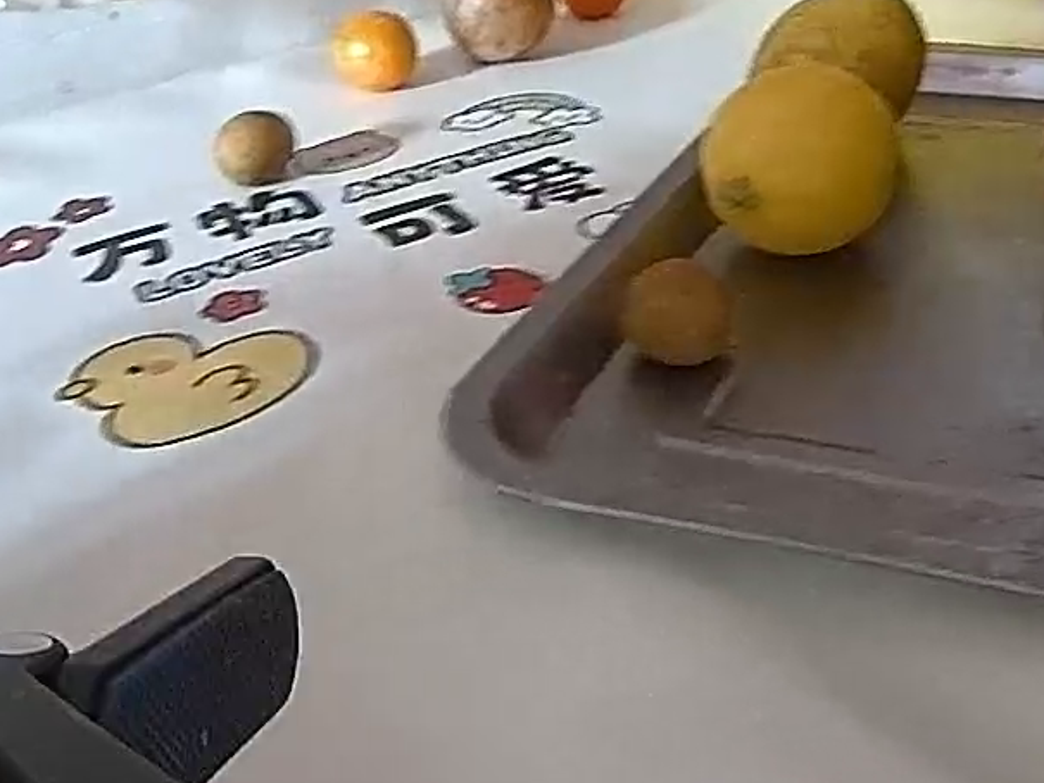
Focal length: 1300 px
### When the metal tray at pixel (913, 406) is moved to the sticker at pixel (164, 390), does it go right or left in the photo?
left

### Consider the sticker. Is the small round brown fruit at pixel (673, 311) to its right or its left in the image?
right

### Is the width of the small round brown fruit at pixel (673, 311) over 0.64 in? (Y/N)
Y

